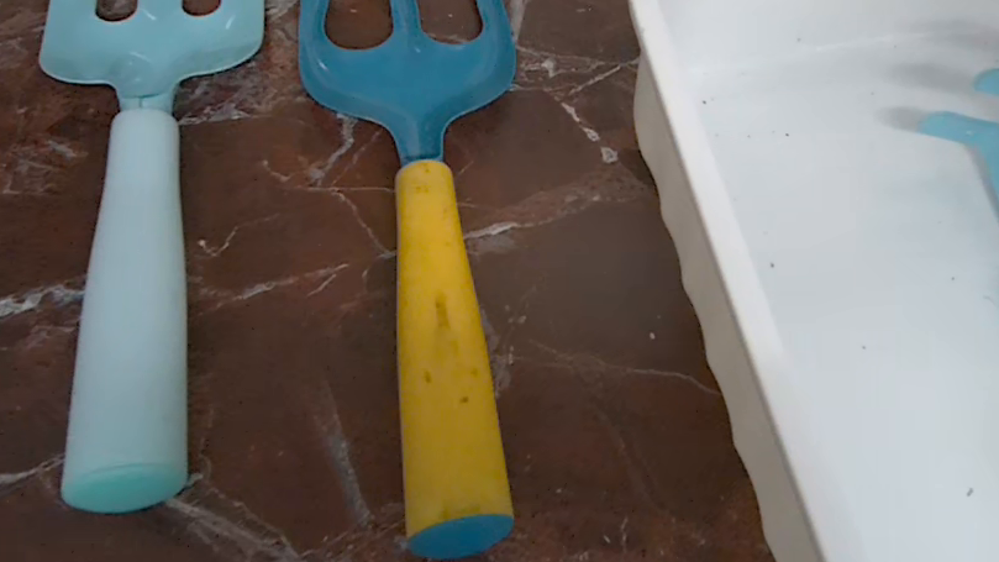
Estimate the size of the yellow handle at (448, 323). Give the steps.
Real span ~ 10.1 cm
Endpoints: (440, 162), (461, 556)
Span in the image = sqrt((461 - 440)**2 + (556 - 162)**2) = 395 px
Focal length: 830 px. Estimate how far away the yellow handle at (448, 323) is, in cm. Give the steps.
Distance = focal length * real span / span in the image = 830 * 10.1 / 395 = 21.2 cm
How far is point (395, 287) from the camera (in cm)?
24.3
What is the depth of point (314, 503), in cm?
20.9
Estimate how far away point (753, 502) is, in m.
0.227
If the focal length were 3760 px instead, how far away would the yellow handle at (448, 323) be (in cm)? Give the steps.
Distance = focal length * real span / span in the image = 3760 * 10.1 / 395 = 96.1 cm
